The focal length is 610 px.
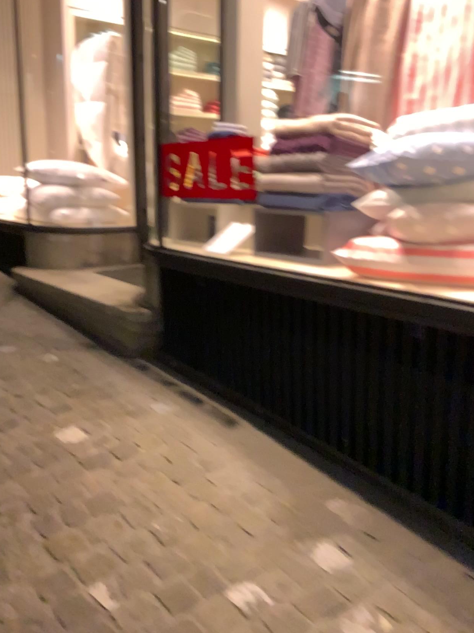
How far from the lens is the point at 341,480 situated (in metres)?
2.07

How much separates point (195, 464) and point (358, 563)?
66 cm

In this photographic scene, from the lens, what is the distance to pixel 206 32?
13.4 ft

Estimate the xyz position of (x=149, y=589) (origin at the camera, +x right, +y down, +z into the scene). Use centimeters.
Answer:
(-22, 69, 156)

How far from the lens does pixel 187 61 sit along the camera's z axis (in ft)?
13.9

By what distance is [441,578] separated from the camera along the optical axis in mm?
1679

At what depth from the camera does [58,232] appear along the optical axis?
4.24m

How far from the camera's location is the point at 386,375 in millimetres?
2079

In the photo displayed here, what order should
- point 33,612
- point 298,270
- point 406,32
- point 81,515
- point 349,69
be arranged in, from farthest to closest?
point 349,69
point 406,32
point 298,270
point 81,515
point 33,612

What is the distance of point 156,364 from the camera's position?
3033mm

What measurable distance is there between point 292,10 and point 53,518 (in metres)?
2.69

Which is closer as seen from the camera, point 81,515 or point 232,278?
point 81,515

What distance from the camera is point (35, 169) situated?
4436 millimetres

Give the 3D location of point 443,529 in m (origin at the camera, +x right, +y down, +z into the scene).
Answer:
(0.65, 0.67, 1.94)

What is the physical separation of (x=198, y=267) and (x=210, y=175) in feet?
1.35

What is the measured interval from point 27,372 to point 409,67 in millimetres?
2170

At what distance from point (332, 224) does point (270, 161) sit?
1.18 ft

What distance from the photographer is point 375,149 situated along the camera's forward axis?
2212mm

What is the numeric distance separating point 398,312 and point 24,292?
285 cm

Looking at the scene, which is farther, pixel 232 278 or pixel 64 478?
pixel 232 278

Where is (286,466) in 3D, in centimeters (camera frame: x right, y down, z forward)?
(18, 53, 217)

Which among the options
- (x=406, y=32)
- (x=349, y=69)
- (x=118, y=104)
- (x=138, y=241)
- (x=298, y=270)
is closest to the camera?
(x=298, y=270)

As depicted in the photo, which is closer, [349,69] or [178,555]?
[178,555]
